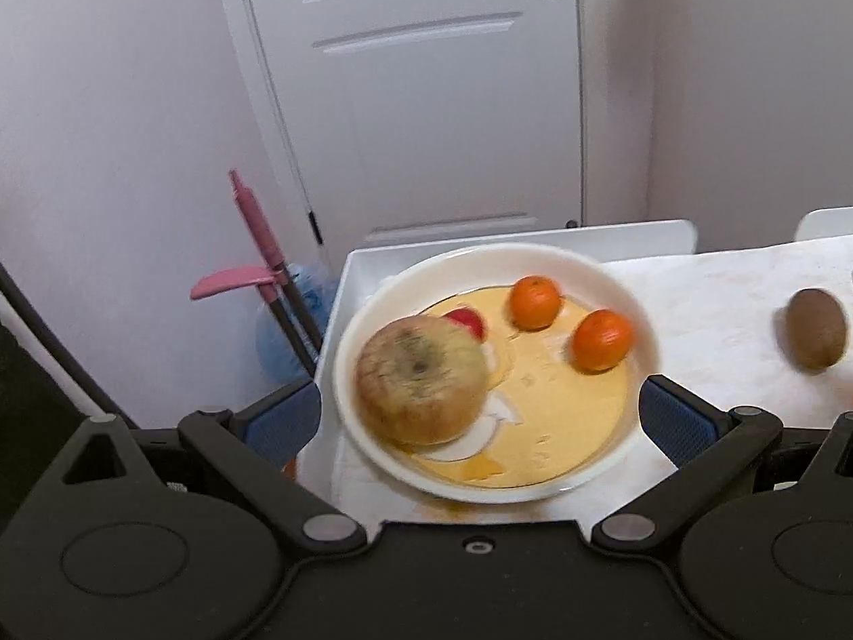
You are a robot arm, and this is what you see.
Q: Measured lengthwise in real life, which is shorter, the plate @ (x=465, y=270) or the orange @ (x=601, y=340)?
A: The orange.
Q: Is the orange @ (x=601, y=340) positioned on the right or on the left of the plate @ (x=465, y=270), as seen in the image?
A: Right.
